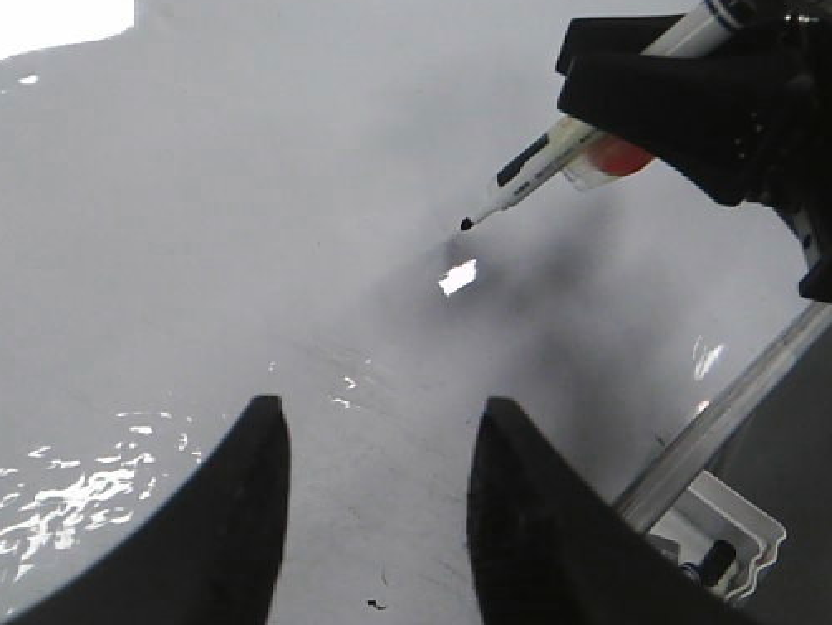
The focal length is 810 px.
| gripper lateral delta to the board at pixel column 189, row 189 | 7cm left |
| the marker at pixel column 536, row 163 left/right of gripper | Right |
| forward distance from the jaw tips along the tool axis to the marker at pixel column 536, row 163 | 21cm |
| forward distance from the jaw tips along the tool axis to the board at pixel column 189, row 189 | 18cm |
